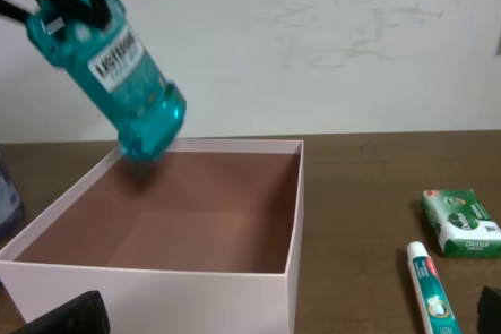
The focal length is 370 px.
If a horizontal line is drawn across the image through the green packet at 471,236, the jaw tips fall below it.
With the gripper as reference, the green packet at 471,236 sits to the right.
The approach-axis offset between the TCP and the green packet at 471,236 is 22 cm.
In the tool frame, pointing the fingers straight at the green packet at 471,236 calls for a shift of 17 cm to the right and 12 cm down.
